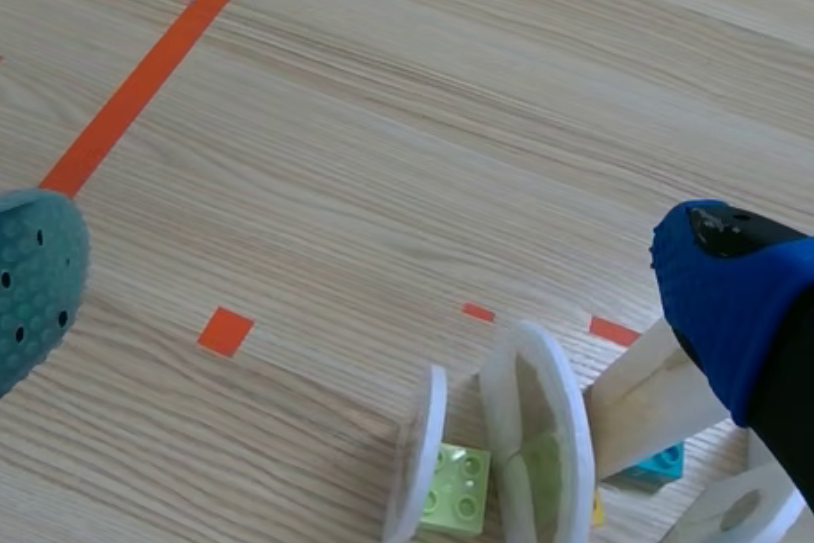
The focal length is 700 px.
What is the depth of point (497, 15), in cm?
44.7
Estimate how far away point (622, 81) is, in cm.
42.9
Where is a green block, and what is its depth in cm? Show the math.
Position in the image: (455, 499)
Edge pixels: (450, 533), (465, 447)
Size in the image = √((465 − 450)² + (533 − 447)²) = 87 px
True size ≈ 3.4 cm
Distance = focal length × true size / size in the image = 700 × 3.4 / 87 = 27.4 cm
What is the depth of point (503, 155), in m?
0.391
